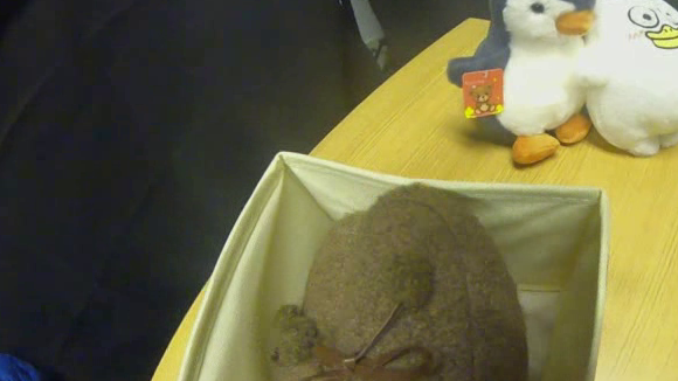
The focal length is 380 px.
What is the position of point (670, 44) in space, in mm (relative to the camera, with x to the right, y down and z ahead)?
(269, -177, 231)

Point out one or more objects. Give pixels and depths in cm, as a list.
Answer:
- penguin [537,50]: 29.0 cm
- white duck [655,74]: 24.4 cm
- fuzzy brown shoe [421,313]: 13.0 cm
- open cream fabric storage box [234,373]: 21.3 cm

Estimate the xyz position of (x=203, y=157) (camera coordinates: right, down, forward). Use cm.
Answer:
(-29.8, -9.1, 79.5)

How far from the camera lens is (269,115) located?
858 millimetres

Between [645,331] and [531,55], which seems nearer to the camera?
[645,331]

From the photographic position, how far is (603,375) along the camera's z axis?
214 mm

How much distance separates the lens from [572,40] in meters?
0.269

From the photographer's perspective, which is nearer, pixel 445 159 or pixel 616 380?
pixel 616 380

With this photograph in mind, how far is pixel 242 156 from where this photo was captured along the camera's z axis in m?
0.863

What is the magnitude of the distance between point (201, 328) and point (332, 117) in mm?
837

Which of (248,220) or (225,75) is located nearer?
(248,220)

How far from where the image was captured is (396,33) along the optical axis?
89.2 cm

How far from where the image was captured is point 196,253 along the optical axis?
879mm

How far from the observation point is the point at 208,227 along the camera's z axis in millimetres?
876

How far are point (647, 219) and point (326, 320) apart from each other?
32.1cm

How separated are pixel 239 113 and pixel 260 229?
0.626 meters

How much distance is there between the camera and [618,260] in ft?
0.873

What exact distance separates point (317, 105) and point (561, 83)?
0.695 m
